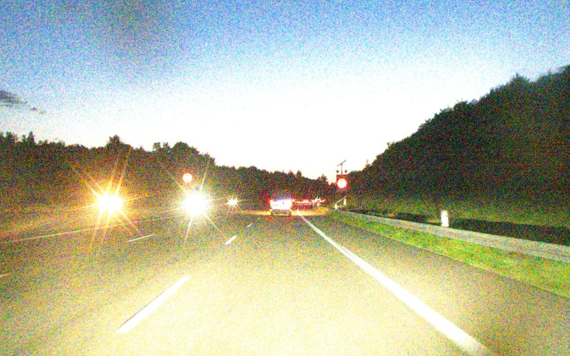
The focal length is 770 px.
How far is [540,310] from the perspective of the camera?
10.9 meters

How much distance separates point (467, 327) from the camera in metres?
9.34

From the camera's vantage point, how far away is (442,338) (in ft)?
28.5

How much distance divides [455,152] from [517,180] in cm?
3266

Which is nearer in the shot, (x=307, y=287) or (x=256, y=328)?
(x=256, y=328)

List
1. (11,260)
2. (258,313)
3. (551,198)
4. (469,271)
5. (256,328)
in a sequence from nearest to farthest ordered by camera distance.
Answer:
(256,328) → (258,313) → (469,271) → (11,260) → (551,198)

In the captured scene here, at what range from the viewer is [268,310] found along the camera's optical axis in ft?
34.8

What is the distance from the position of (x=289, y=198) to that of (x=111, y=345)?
64.7m

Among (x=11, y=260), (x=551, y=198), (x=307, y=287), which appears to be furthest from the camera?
(x=551, y=198)

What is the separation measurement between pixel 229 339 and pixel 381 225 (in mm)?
31585

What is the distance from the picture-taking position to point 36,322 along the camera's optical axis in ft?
30.8

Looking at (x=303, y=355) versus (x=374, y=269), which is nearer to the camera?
(x=303, y=355)

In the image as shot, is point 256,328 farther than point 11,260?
No

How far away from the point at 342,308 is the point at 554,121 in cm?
4073

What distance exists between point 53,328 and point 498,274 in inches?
402

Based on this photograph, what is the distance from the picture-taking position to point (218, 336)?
8.57 meters

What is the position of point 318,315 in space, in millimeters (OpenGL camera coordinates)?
(445, -1760, -10282)

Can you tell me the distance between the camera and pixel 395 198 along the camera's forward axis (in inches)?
2740

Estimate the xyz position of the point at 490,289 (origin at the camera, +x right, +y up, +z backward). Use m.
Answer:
(3.64, -1.89, -13.51)

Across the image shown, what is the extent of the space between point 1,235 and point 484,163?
33.4 meters

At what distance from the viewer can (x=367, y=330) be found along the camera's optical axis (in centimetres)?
903

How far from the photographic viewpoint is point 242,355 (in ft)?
24.8

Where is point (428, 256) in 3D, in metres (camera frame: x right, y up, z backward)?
(4.01, -2.10, -21.38)
